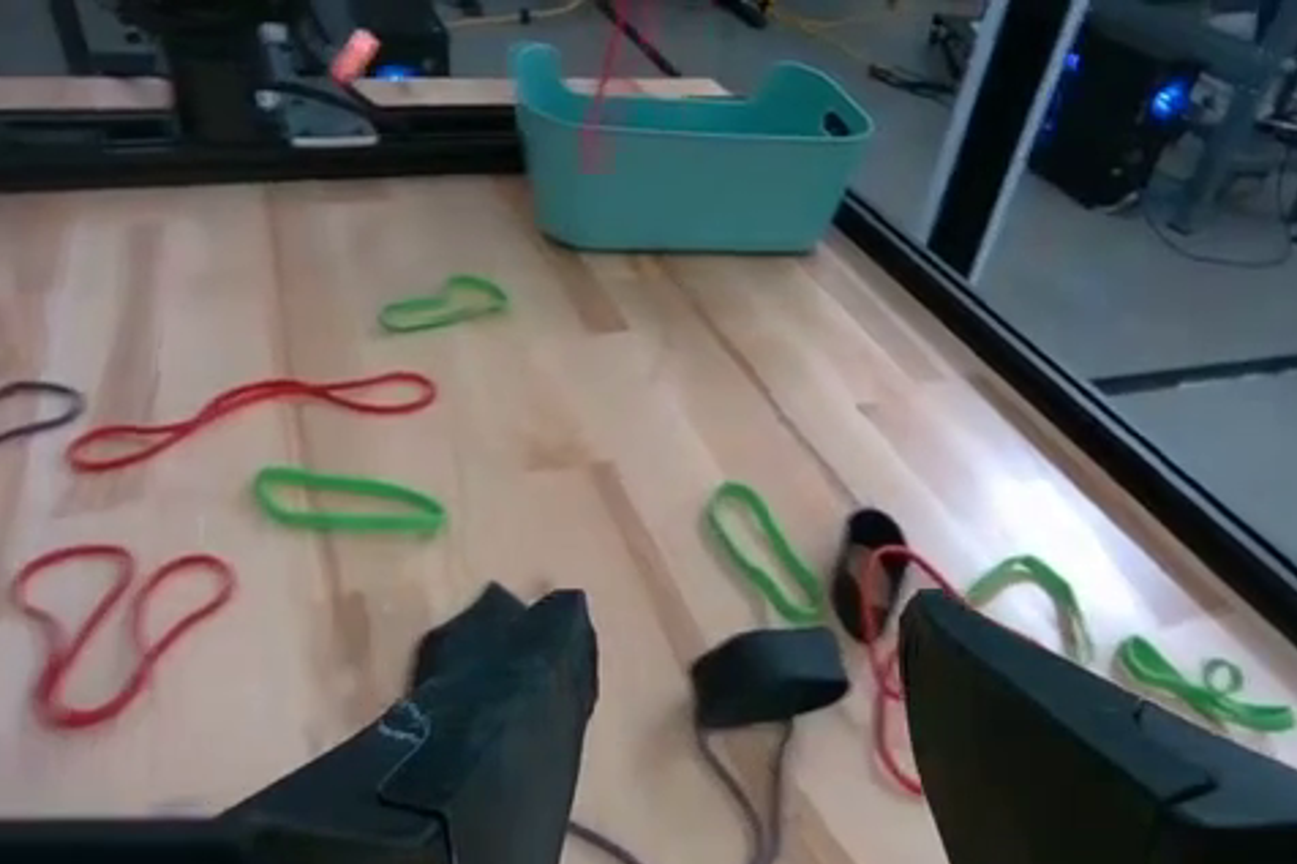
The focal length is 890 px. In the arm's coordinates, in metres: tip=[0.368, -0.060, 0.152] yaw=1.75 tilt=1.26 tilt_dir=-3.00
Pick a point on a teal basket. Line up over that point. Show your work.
Teal basket: pixel (715, 175)
Where the gripper would land: below the image
Error right in the image ≈ 0.019 m
Error up in the image ≈ 0.416 m
Image right, in the arm's axes = (cos(yaw), sin(yaw)) = (cos(1.75), sin(1.75)) = (-0.178, 0.984)
Image up, in the arm's axes = (-sin(yaw), cos(yaw)) = (-0.984, -0.178)
Move = error right * image right + error up * image up = 0.019 * (-0.178, 0.984) + 0.416 * (-0.984, -0.178) = (-0.413, -0.055) m
Goal = tip + move = (0.368, -0.060) + (-0.413, -0.055) = (-0.045, -0.115) m
Length of the move = sqrt((-0.413)^2 + (-0.055)^2) = 0.417 m
Lined up to begin with (within 0.02 m)? 0.417 >= 0.02, so no
